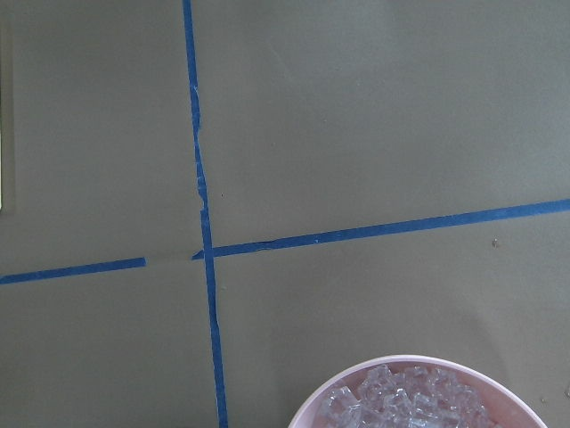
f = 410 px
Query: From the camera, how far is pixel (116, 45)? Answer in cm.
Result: about 48 cm
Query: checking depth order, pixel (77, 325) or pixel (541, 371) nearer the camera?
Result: pixel (541, 371)
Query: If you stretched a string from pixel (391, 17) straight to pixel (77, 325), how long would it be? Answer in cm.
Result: about 46 cm
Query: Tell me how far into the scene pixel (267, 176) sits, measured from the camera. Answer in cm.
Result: about 42 cm
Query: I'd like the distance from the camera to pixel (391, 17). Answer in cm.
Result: about 41 cm
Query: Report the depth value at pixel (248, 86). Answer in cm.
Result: about 43 cm
